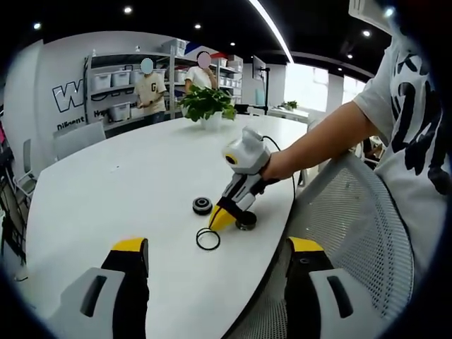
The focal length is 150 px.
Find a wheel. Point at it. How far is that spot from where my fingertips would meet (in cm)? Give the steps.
Where the fingertips would meet: pixel (227, 242), depth ≈ 11.6 cm
Wheel: pixel (203, 206), depth ≈ 31.2 cm
Ahead = object depth - fingertip depth = 31.2 - 11.6 = 19.6 cm
Right of the fingertips ≈ -4.4 cm
Down from the fingertips ≈ 1.5 cm
Total distance = sqrt(ahead^2 + right^2 + down^2) = sqrt(19.6^2 + (-4.4)^2 + 1.5^2) = 20.1 cm
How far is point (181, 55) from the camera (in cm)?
210.1
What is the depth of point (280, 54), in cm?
367.3
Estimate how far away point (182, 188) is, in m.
0.396
